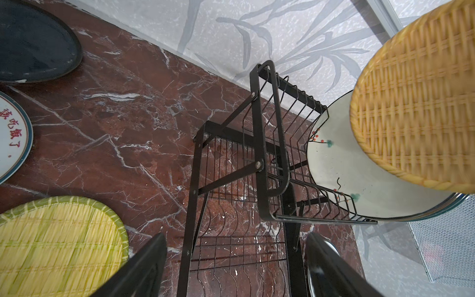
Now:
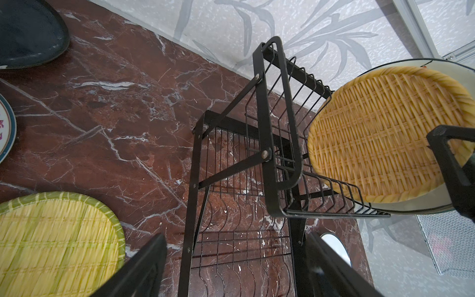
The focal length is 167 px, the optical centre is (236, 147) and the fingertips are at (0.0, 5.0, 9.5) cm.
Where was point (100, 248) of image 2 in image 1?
[105, 250]
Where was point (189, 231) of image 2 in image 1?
[188, 235]
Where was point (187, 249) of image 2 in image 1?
[186, 252]
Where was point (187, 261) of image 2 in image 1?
[186, 264]
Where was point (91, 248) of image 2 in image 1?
[96, 249]
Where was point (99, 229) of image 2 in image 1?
[105, 232]
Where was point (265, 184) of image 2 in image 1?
[258, 191]
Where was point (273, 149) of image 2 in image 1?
[266, 160]
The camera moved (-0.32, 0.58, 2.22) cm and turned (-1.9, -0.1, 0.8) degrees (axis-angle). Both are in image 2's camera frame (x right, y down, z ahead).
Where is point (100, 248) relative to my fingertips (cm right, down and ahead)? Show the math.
In image 1: (105, 250)
Lens distortion: small
With the camera's turn undone = (105, 250) rotated by (1.9, 0.1, -0.8) degrees = (109, 244)
Disparity in x = 109 - 100 = 9 px, too small to triangulate
Depth ≈ 24.3 cm
Right of the camera ≈ -19.9 cm
Down from the camera ≈ 13.9 cm
From the fingertips = (right, down, depth) - fingertips = (-19.9, 13.9, 24.3) - (0.0, 5.0, 9.5) = (-19.9, 8.9, 14.8) cm
Between the fingers? no
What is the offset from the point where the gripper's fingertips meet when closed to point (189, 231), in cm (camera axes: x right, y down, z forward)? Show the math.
In image 1: (188, 235)
Lens distortion: small
With the camera's turn undone = (188, 235) rotated by (1.9, 0.1, -0.8) degrees = (190, 229)
Disparity in y = 229 - 231 = -2 px, too small to triangulate
Depth ≈ 27.4 cm
Right of the camera ≈ -7.7 cm
Down from the camera ≈ 13.0 cm
From the fingertips = (right, down, depth) - fingertips = (-7.7, 13.0, 27.4) - (0.0, 5.0, 9.5) = (-7.7, 8.0, 17.9) cm
Between the fingers? no
